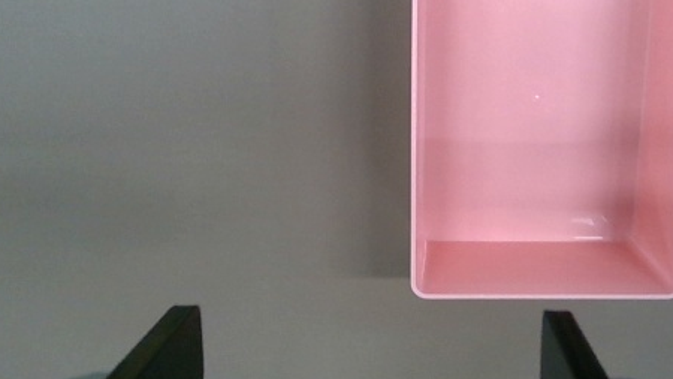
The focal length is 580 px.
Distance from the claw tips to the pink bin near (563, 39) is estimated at 0.444 m.
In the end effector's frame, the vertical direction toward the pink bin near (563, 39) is up.
